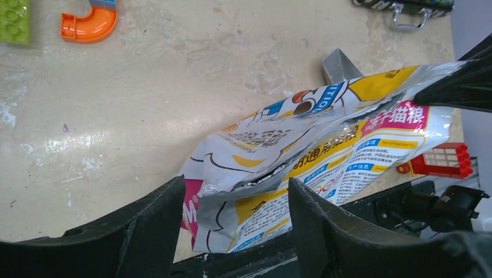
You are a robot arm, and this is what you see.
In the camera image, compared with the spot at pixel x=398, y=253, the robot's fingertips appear higher.
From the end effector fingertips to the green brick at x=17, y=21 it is 35.7 cm.
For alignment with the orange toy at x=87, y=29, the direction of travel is left.
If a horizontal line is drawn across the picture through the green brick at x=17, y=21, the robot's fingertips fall below it.
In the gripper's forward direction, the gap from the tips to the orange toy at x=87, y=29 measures 25.7 cm.
